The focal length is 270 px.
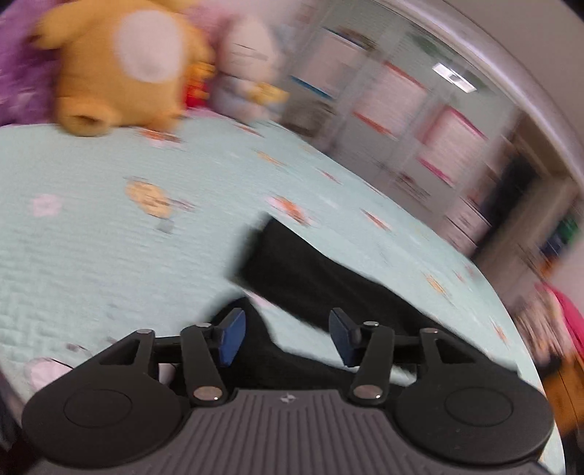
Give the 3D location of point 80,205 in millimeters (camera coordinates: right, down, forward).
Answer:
(-310, -62, 314)

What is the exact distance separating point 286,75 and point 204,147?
6.696 feet

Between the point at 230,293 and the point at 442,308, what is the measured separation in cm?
68.4

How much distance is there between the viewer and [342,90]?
7.155 ft

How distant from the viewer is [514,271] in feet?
7.108

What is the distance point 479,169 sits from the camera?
6.821 ft

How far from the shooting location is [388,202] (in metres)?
1.499

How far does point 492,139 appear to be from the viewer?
1.913m

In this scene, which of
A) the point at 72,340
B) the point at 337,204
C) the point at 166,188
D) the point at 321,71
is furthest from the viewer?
the point at 321,71

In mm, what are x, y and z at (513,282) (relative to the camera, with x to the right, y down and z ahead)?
(2499, 395, 2216)

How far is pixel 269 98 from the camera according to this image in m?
1.201

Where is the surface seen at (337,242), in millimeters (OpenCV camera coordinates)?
(127, -14, 684)

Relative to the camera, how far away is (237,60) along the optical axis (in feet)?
3.257

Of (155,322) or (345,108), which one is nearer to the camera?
(155,322)

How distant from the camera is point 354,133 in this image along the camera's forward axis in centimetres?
233.3

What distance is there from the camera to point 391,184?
7.952ft

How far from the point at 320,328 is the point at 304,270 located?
0.104 metres

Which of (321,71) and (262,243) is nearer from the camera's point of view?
(262,243)

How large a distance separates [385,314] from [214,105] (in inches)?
47.72

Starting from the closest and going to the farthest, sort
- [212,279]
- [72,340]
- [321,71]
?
[72,340]
[212,279]
[321,71]

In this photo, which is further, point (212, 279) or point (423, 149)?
point (423, 149)

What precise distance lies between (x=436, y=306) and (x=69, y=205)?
0.906 metres

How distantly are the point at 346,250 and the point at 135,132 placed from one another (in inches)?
24.81
